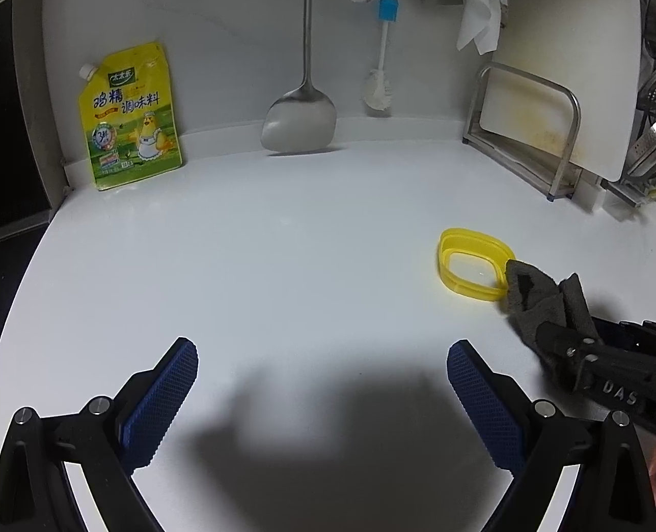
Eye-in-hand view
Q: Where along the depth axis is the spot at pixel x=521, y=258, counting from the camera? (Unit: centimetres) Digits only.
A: 26.7
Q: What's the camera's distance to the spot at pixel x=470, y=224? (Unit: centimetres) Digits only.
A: 30.4
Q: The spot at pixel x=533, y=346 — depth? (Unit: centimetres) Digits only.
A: 18.4
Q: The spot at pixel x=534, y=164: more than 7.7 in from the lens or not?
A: Yes.
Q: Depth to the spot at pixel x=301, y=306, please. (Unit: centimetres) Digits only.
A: 21.2
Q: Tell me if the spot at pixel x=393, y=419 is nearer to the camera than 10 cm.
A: No.
